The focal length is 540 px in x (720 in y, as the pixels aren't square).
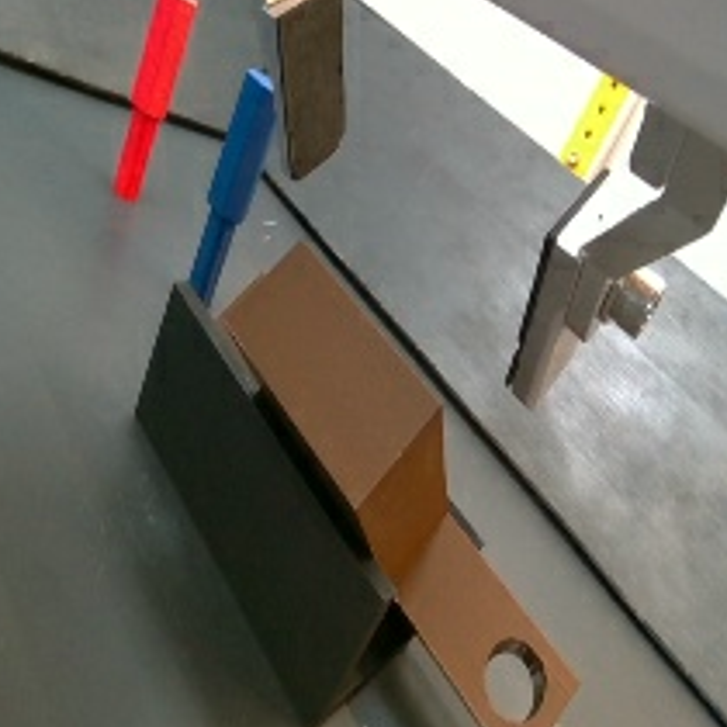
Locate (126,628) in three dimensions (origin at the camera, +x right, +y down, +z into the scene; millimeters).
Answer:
(-71, 60, 164)

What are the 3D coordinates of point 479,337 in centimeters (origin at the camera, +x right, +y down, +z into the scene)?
(8.8, -1.5, 41.0)

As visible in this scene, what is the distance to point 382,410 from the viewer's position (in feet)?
0.459

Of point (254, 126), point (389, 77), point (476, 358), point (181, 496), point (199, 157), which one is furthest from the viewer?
point (389, 77)

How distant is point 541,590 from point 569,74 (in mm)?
465

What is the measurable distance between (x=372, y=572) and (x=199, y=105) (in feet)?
1.422

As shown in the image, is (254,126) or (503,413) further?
(503,413)

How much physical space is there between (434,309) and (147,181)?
0.723 ft

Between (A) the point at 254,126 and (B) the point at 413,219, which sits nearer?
(A) the point at 254,126

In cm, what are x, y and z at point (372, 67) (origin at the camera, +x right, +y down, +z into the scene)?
(0.9, -22.8, 55.2)

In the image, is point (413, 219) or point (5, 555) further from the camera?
point (413, 219)

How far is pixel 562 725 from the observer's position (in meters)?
0.233

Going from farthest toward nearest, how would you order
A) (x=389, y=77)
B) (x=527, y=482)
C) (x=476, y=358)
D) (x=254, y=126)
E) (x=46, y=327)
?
(x=389, y=77)
(x=476, y=358)
(x=527, y=482)
(x=254, y=126)
(x=46, y=327)

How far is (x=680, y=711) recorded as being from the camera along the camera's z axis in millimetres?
289

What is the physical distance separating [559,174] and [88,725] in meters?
0.450

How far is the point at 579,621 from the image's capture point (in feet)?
0.969

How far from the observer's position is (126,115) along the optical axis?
1.420 feet

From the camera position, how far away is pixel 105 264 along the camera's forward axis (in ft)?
0.929

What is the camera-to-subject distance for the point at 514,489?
35.8 cm

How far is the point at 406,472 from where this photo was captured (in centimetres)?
14.4

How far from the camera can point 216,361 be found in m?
0.191

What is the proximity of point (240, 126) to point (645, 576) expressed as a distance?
0.307 metres

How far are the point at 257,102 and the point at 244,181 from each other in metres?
0.031
